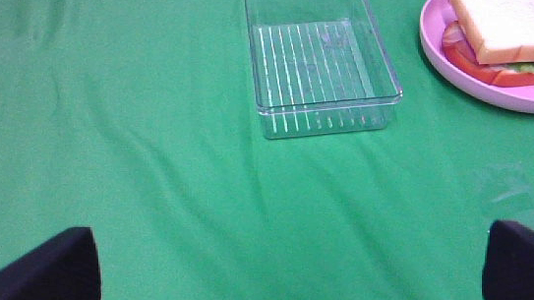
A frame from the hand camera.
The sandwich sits 44.1 cm from the gripper's fingertips.
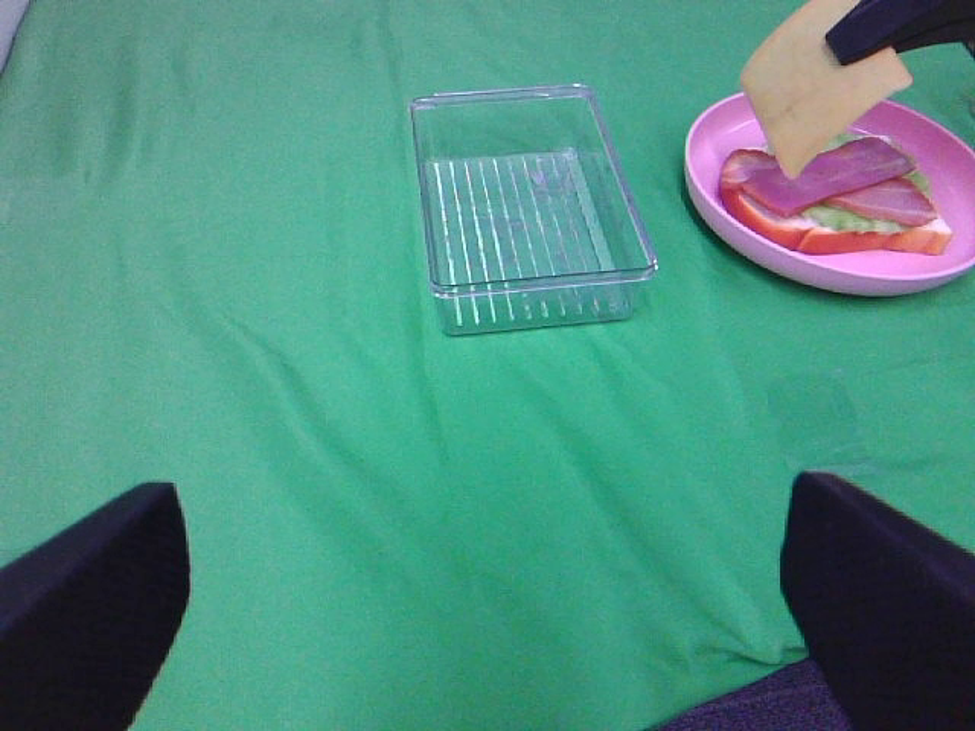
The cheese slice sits 36.4 cm from the gripper's fingertips.
